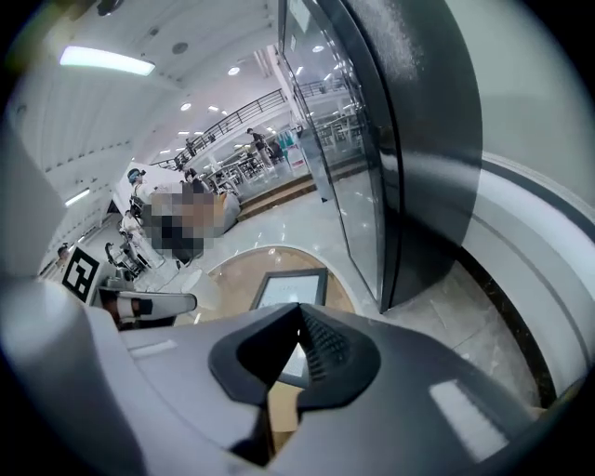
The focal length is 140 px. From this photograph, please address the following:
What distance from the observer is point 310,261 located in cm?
33.4

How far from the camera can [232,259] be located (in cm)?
46.4

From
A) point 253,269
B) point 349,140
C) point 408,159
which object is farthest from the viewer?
point 253,269

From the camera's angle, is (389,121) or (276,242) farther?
(276,242)

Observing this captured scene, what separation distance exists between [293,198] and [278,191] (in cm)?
40.2

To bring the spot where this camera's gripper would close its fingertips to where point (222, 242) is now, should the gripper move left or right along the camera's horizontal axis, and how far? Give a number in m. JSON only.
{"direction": "left", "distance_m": 1.152}

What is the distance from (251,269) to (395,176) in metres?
0.431

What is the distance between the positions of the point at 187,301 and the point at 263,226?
5.392 ft

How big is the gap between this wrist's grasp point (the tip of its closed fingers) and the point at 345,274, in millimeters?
742

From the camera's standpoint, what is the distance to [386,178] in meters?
0.205

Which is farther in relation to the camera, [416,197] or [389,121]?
[416,197]

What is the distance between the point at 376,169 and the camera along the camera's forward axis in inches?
8.57

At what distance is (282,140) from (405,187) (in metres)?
3.879

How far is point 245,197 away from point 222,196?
545 mm

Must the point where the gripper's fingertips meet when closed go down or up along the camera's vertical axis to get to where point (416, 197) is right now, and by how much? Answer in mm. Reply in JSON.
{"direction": "up", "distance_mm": 124}

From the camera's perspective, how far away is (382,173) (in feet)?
0.682

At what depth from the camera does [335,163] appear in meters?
0.411

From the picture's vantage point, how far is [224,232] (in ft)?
7.242

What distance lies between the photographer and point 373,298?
0.587 meters

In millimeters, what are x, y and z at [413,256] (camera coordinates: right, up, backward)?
(318, -63, -328)

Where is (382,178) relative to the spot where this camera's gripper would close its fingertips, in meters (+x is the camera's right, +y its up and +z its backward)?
(0.150, 0.149, -0.106)

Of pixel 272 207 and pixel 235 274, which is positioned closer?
pixel 235 274

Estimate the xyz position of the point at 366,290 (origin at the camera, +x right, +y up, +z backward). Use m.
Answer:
(0.343, -0.292, -0.650)

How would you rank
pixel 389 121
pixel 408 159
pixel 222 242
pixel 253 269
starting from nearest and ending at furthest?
1. pixel 389 121
2. pixel 408 159
3. pixel 253 269
4. pixel 222 242

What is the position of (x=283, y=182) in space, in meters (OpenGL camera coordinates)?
(-0.292, 0.889, -2.349)

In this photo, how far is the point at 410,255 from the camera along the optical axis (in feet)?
1.053

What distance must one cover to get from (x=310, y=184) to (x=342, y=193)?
1.654m
